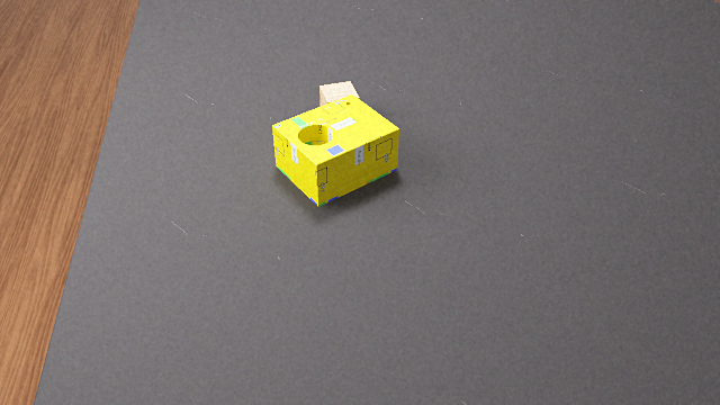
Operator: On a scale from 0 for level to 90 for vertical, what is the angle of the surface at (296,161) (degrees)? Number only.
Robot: 90
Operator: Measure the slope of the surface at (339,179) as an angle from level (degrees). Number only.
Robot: 90
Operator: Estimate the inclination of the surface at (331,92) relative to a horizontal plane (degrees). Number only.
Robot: 1
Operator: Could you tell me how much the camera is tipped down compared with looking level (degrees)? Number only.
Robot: 41
